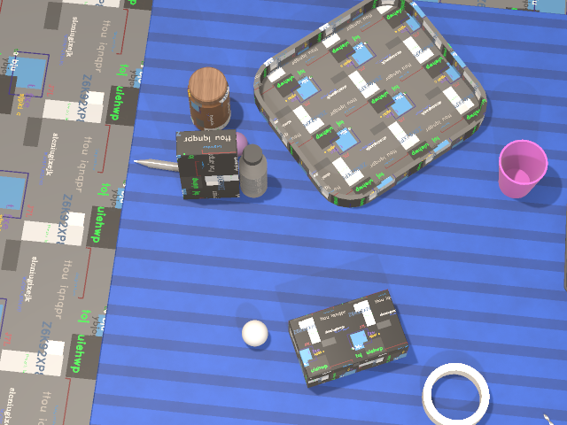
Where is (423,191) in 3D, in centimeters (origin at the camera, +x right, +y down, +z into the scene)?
(22.2, -3.3, 240.7)

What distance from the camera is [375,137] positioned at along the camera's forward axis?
7.991 ft

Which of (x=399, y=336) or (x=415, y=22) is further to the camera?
(x=415, y=22)

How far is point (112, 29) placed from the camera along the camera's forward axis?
3365 millimetres

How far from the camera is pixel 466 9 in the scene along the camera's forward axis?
2.520 meters

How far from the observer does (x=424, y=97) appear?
2460mm

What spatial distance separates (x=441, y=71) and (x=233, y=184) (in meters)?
0.404

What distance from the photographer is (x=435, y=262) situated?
93.16 inches

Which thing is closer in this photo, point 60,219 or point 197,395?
point 197,395

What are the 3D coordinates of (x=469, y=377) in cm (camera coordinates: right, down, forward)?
(28.1, 24.9, 229.2)

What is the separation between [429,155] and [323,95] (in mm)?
204

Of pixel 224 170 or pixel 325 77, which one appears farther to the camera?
pixel 325 77

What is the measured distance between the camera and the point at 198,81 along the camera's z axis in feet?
7.676

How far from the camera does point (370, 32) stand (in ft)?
8.205

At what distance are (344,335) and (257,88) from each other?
1.430 feet

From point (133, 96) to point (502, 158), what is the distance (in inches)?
46.21

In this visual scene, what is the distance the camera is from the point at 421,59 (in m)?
2.484
